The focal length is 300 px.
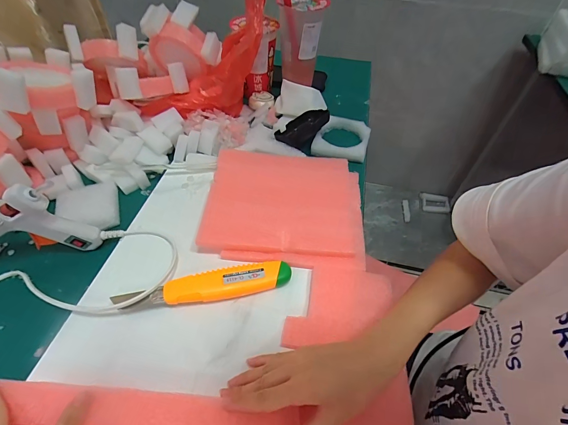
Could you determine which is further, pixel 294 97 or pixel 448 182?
pixel 448 182

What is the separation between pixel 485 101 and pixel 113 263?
131.6cm

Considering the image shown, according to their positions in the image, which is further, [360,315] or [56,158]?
[56,158]

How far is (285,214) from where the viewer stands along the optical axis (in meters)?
0.402

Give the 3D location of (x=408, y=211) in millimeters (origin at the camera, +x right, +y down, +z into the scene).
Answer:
(577, -3, 1397)

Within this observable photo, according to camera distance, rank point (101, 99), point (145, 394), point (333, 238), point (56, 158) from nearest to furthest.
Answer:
point (145, 394), point (333, 238), point (56, 158), point (101, 99)

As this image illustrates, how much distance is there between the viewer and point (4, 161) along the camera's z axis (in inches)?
14.25

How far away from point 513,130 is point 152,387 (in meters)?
1.408

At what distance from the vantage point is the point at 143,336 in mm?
319

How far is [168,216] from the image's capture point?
0.418 m

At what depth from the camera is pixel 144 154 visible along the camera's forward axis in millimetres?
464

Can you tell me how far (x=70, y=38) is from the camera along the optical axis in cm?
45.5

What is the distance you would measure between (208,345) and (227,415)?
7.2 centimetres

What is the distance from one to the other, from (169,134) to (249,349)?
0.335 meters

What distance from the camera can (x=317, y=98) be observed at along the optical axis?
56.5cm

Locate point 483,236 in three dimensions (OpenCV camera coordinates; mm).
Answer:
(190, 23, 287)

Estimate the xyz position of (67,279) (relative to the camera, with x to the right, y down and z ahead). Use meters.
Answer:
(-0.258, 0.080, 0.361)

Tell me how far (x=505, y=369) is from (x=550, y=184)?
0.148 metres

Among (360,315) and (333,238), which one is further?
(333,238)

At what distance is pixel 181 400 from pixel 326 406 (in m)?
0.126

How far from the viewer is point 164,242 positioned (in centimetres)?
39.1

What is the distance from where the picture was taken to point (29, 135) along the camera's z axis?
1.398 feet

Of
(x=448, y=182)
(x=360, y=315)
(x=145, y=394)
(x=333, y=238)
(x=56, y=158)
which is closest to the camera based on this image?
(x=145, y=394)
